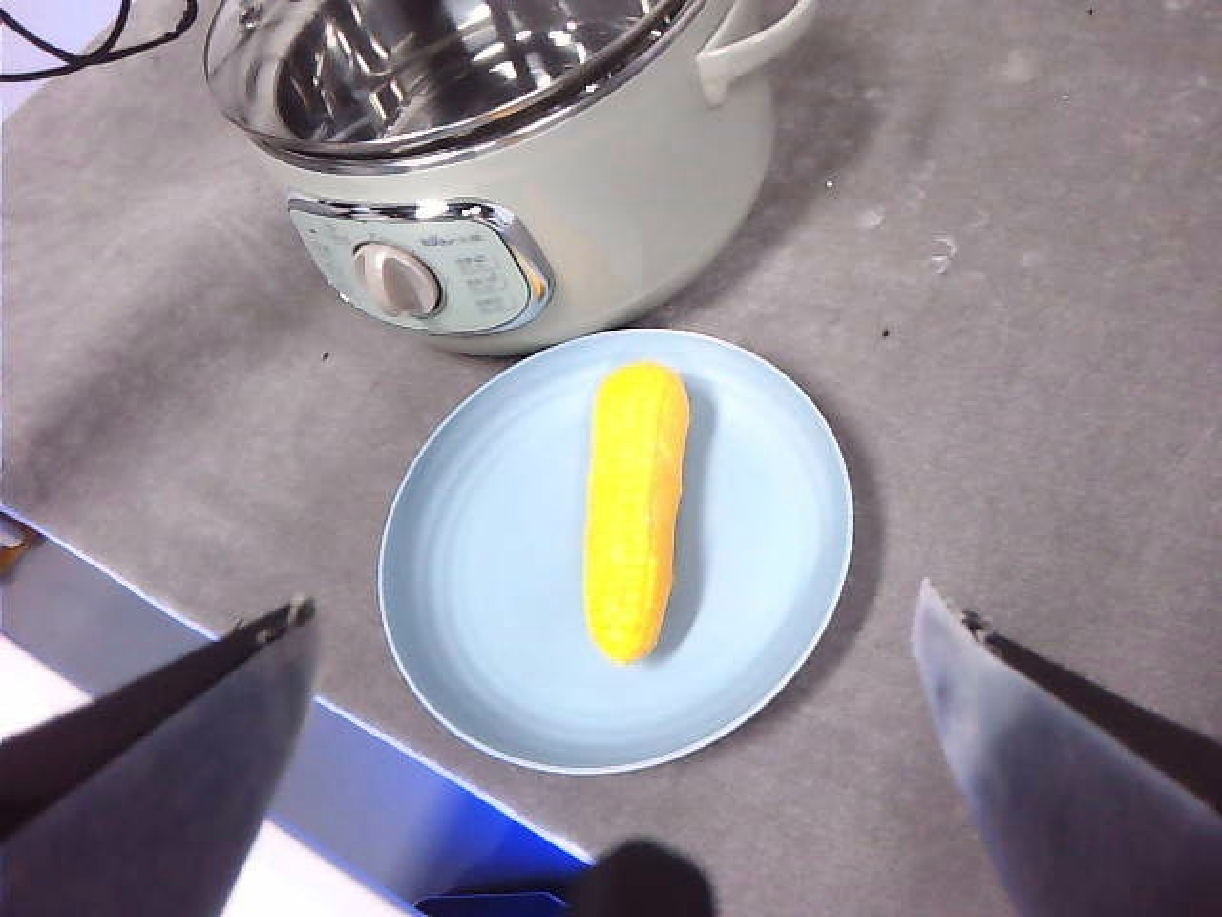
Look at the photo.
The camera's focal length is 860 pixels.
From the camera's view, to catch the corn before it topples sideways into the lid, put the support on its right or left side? Left.
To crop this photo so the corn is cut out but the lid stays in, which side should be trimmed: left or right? Right.
